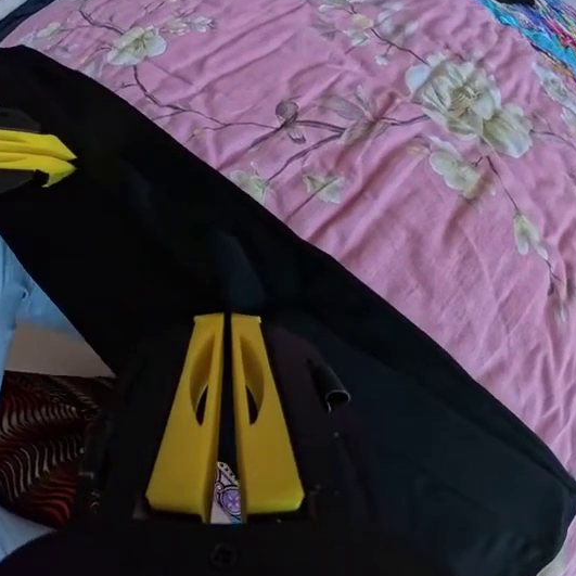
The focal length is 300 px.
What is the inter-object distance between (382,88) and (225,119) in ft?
0.580

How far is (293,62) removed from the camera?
290mm

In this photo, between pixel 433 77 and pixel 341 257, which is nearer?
pixel 341 257

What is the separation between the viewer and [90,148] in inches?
9.12

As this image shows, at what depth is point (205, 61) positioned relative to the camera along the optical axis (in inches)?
10.99

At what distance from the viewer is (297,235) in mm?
230

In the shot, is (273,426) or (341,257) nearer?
(273,426)

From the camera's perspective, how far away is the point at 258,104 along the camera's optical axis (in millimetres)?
268

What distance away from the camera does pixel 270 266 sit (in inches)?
8.53

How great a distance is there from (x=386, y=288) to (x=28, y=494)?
0.438m

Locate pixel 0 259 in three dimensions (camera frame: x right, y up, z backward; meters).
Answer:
(-0.357, 0.046, -0.267)

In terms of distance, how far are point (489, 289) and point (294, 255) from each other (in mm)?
168

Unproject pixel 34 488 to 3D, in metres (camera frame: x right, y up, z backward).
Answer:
(-0.285, -0.234, -0.216)

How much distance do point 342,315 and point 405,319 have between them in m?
0.048

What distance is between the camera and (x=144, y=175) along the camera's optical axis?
0.228 meters

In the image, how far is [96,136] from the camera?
237 millimetres

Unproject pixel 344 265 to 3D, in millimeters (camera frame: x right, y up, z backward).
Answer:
(43, 17, -233)

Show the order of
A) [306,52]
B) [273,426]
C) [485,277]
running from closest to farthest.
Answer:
1. [273,426]
2. [485,277]
3. [306,52]

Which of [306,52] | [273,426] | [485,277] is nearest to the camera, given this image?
[273,426]

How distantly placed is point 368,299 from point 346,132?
0.524 ft

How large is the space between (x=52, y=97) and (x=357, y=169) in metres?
0.357

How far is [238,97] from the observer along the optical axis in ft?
0.880
